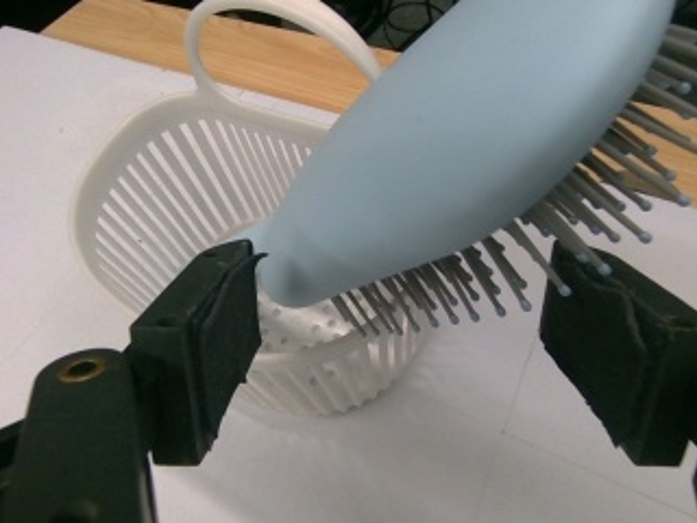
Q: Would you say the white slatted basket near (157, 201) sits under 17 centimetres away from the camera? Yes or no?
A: no
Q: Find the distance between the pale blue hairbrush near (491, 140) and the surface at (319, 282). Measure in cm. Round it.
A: 5 centimetres
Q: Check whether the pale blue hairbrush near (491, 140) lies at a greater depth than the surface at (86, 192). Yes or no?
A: no
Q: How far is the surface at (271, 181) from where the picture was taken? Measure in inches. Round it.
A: 9 inches
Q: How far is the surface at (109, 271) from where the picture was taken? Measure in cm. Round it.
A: 18 centimetres
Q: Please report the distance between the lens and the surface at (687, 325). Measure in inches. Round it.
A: 3 inches
